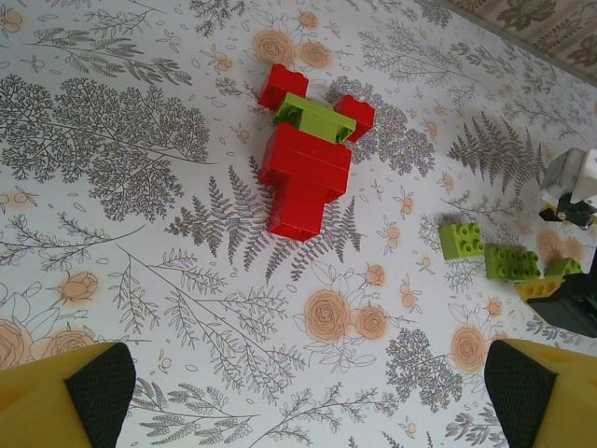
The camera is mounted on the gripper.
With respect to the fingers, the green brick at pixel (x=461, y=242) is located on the right.
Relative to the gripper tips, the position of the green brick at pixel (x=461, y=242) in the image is higher.
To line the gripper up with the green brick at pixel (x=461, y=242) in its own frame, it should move 145 millimetres right and 89 millimetres down.
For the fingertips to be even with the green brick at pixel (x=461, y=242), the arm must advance 226 millimetres.
